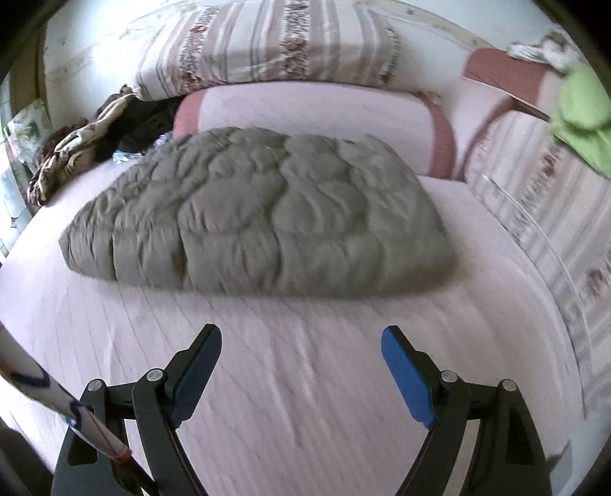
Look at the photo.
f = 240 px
Query: From the camera's point of view, is the spot at (151,171) or the spot at (303,269) farther away? Answer in a sentence.
Result: The spot at (151,171) is farther.
Query: From the camera's point of view, is the spot at (154,165) or the spot at (284,424) farther away? Answer in a sentence.
Result: The spot at (154,165) is farther.
Query: From the camera's point of view, is the spot at (405,359) or the spot at (423,227) farther away? Answer in a sentence.
Result: The spot at (423,227) is farther.
Query: Find the distance between the spot at (352,311) and the camera. [centimeters] Answer in a sentence.
Result: I'd say 27.2 cm.
Query: Estimate, in the real 3D scene, the distance from the spot at (154,165) to the spot at (284,424). [centimeters] Tell me briefly.
Result: Close to 39.1 cm.
Query: how far the spot at (352,311) from the spot at (423,227)
[centimeters] Tell me briefly.
Result: Around 12.9 cm, point to point.
